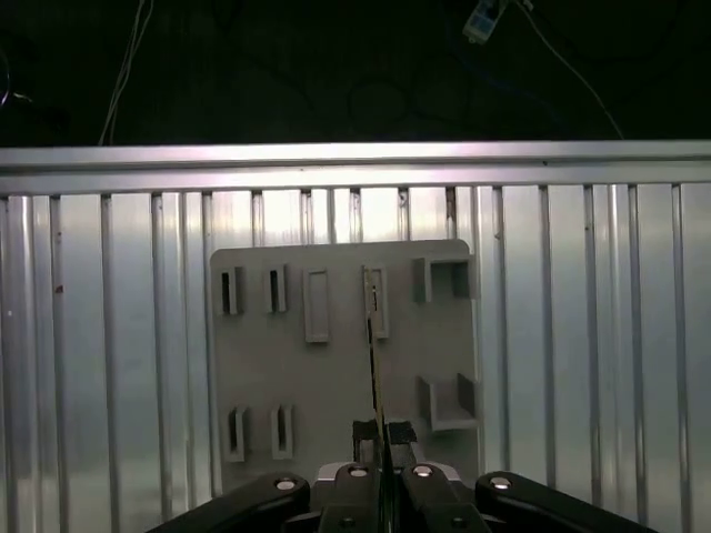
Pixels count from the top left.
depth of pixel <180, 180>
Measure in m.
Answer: 0.353
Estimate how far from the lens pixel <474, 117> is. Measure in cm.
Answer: 119.7
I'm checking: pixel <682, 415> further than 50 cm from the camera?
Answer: no
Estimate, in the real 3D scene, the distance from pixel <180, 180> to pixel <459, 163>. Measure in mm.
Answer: 231
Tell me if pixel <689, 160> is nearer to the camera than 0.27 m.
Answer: no
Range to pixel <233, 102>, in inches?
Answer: 45.8
